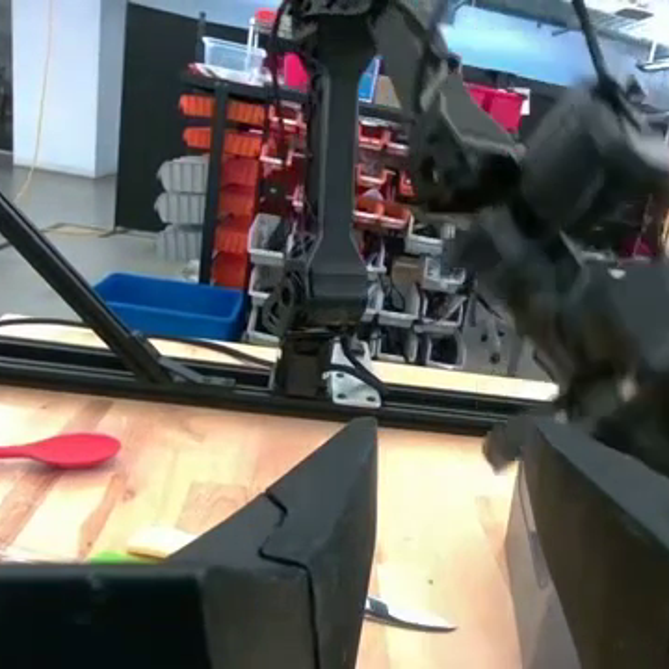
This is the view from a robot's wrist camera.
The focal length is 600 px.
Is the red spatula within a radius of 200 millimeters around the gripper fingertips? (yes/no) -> no
